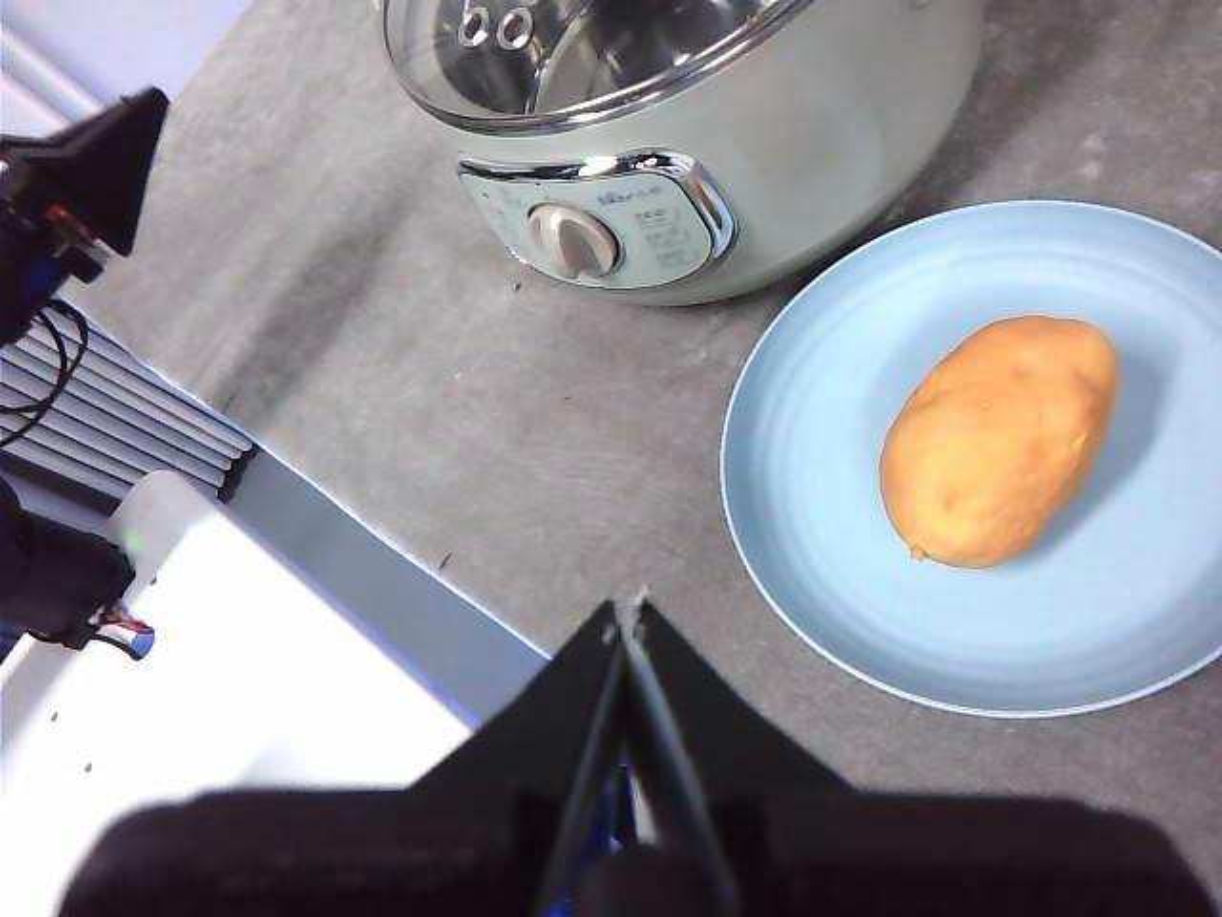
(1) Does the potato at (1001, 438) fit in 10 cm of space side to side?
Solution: yep
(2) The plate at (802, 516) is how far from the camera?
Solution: 34.8 cm.
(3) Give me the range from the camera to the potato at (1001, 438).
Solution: It's about 27.3 cm away.
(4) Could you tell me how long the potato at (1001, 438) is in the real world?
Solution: I'd put the potato at (1001, 438) at 9.4 cm.
